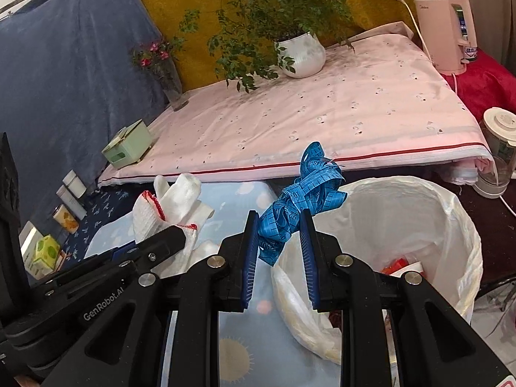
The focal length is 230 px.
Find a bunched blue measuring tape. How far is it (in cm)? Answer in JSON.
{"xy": [303, 194], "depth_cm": 13.7}
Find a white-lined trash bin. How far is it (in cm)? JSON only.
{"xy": [460, 227], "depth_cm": 20.3}
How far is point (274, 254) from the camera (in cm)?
12.9
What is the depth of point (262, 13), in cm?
55.9
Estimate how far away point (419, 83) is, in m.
0.433
